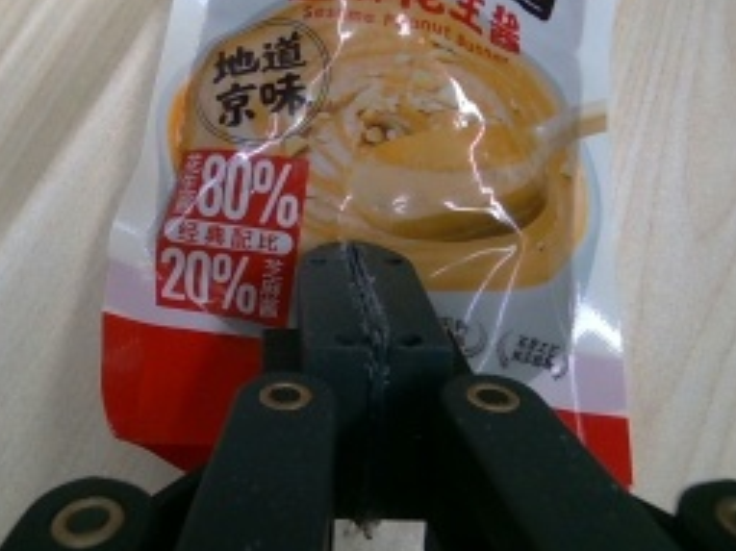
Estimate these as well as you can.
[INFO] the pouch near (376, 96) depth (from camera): 11 cm
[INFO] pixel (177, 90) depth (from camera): 11 cm
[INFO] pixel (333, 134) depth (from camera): 10 cm
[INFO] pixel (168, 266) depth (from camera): 10 cm
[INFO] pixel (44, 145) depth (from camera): 11 cm
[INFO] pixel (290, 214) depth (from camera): 10 cm
